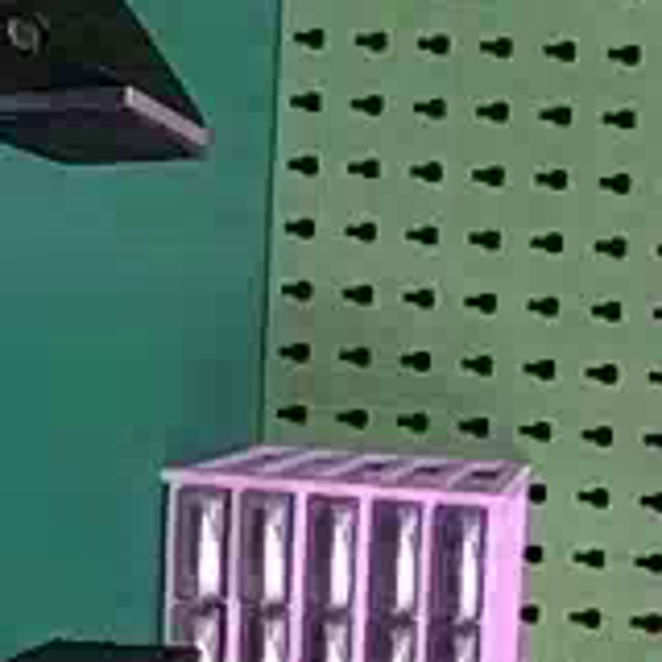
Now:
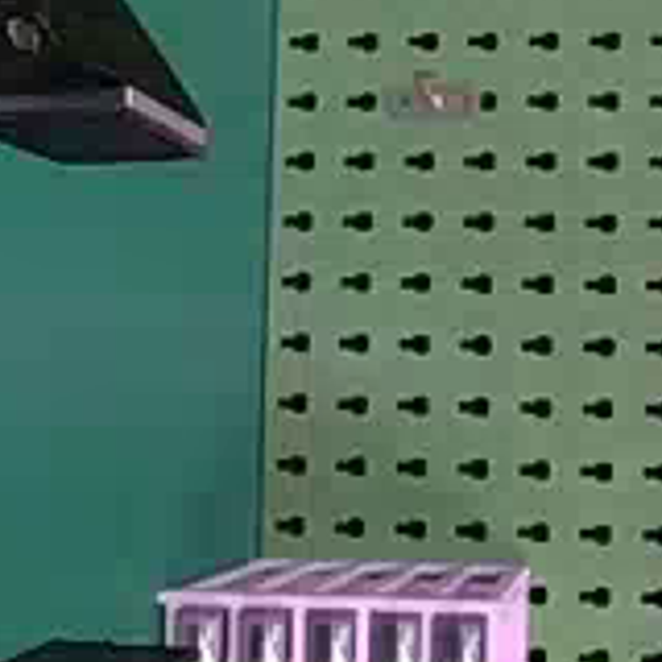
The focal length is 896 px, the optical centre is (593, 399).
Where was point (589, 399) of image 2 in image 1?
[598, 300]
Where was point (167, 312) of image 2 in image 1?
[172, 186]
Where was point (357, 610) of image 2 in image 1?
[359, 497]
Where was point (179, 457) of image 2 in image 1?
[183, 336]
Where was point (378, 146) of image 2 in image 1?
[391, 26]
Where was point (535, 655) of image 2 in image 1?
[532, 552]
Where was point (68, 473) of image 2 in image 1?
[72, 344]
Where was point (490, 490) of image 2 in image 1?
[493, 386]
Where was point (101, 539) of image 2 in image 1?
[105, 413]
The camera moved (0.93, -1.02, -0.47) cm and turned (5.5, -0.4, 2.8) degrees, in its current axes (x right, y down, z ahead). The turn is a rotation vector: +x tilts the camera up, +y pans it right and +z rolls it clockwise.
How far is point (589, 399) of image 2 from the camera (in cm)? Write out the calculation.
Same point in image 1: (598, 300)
Lens distortion: small
Without the rotation = (598, 300) rotated by (-5.5, 0.4, -2.8) degrees = (601, 386)
Disparity in y = 386 - 399 = -13 px
Pixels from centre = 386 - 399 = -13 px
Depth = (focal length * move down - pixels from centre * move ahead) / disparity = (896 * (-1.02) - (-13) * (-0.47)) / (-13) = (-913.92 - 6.11) / (-13) = -920.03 / (-13) = 70.8 cm
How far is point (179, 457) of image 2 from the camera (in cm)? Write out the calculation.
Same point in image 1: (183, 336)
Lens distortion: small
Without the rotation = (183, 336) rotated by (-5.5, 0.4, -2.8) degrees = (190, 442)
Disparity in y = 442 - 457 = -15 px
Pixels from centre = 442 - 399 = 43 px
Depth = (focal length * move down - pixels from centre * move ahead) / disparity = (896 * (-1.02) - 43 * (-0.47)) / (-15) = (-913.92 - (-20.21)) / (-15) = -893.71 / (-15) = 59.6 cm
